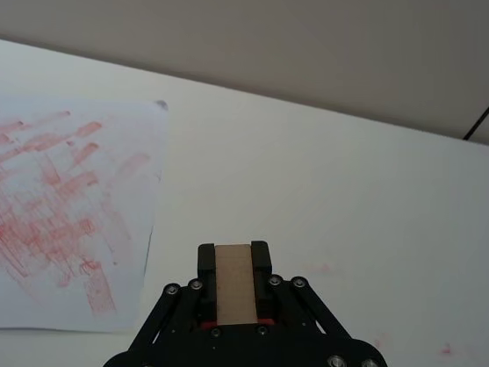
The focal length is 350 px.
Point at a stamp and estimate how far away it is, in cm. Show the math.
Pixel: (235, 284)
Edge pixels: (216, 284), (253, 283)
Size in pixels = √((253 - 216)² + (284 - 283)²) = 37 px
True size ≈ 1.6 cm
Distance from the camera = focal length · true size / size in pixels = 350 · 1.6 / 37 = 15.1 cm
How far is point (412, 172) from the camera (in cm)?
30.4
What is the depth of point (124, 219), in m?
0.237
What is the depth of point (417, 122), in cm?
36.6
